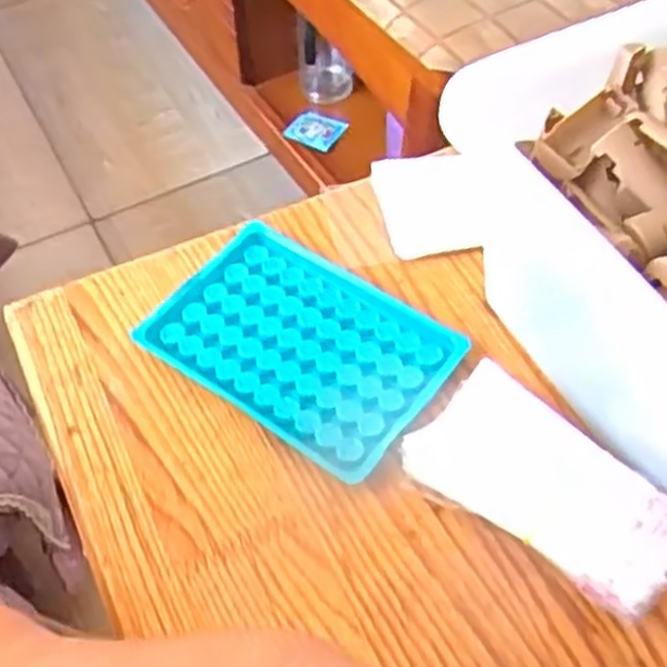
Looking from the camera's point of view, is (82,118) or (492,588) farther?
(82,118)

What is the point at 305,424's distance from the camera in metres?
0.38

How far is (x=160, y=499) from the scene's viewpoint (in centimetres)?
36.6

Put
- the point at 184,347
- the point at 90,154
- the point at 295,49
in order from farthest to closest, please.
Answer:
the point at 90,154 → the point at 295,49 → the point at 184,347

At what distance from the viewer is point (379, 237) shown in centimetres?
45.8

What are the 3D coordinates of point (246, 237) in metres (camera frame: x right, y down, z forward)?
(-0.045, -0.049, 0.446)

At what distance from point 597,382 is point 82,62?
4.265 feet

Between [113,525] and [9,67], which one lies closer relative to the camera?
[113,525]

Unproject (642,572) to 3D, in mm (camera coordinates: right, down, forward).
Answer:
(118, 92, 333)

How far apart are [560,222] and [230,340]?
159 millimetres

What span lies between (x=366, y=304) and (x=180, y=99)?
104.8 cm

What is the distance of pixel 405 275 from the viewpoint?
1.436 feet

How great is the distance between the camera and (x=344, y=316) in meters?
0.42

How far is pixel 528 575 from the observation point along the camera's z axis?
1.129ft

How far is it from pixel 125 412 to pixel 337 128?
0.70m

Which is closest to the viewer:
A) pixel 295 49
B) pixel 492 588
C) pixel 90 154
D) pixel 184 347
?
pixel 492 588

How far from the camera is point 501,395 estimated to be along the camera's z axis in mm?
361

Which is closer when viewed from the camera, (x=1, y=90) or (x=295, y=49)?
(x=295, y=49)

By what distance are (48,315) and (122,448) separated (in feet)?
0.29

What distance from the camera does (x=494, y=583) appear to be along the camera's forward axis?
342 millimetres

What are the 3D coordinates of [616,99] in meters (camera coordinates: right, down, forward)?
(0.117, -0.097, 0.364)

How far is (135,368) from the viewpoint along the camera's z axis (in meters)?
0.40

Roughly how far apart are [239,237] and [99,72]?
1.12m
